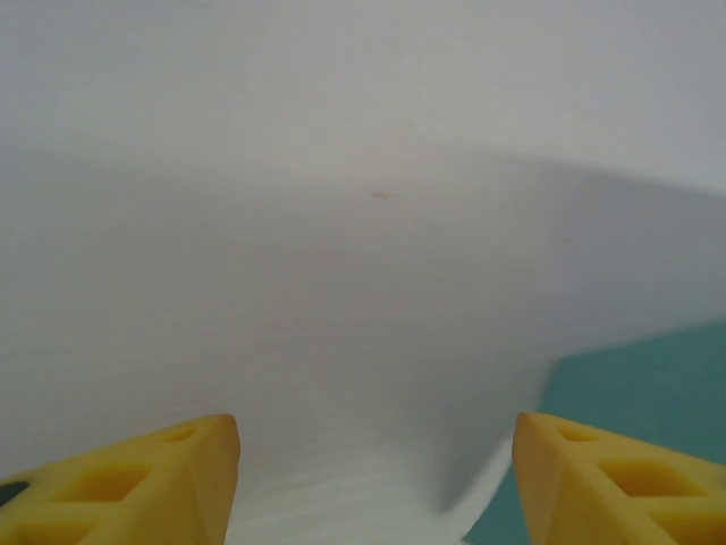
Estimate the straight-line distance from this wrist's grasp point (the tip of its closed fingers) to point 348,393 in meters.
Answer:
0.045

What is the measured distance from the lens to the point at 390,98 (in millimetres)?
173

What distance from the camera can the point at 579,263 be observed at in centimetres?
19.5

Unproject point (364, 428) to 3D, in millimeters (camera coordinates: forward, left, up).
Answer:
(137, -2, -48)

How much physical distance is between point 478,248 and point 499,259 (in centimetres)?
1.1

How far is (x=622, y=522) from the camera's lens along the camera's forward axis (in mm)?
55

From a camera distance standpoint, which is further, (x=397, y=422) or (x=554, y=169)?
(x=554, y=169)

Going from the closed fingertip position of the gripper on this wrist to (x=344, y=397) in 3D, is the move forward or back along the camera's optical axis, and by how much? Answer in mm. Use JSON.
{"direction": "forward", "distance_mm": 44}

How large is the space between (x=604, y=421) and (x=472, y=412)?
65 millimetres

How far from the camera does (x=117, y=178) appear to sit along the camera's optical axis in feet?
0.409

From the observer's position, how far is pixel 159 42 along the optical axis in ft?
0.456

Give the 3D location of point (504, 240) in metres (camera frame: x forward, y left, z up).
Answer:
(0.180, -0.059, 0.013)

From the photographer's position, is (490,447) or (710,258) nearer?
(490,447)

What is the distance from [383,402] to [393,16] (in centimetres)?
15.4

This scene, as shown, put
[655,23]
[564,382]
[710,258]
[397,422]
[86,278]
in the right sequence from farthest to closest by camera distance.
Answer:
[655,23]
[710,258]
[564,382]
[397,422]
[86,278]

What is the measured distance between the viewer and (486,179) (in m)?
0.184

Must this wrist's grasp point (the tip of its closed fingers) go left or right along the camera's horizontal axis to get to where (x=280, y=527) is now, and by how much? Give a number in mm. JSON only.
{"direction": "left", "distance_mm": 24}

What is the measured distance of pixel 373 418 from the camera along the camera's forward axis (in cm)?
13.9

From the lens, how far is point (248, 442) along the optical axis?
0.123 m

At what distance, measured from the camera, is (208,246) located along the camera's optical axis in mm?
131

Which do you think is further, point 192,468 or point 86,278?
point 86,278

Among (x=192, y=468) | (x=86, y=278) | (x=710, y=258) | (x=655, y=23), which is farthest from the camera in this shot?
(x=655, y=23)

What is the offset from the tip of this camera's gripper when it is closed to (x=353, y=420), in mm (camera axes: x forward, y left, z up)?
(44, 4, -11)

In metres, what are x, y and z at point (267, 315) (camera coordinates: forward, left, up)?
(0.133, 0.028, -0.013)

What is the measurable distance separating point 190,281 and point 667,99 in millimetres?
288

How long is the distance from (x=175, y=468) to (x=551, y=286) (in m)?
0.161

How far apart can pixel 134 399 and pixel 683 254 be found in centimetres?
25.9
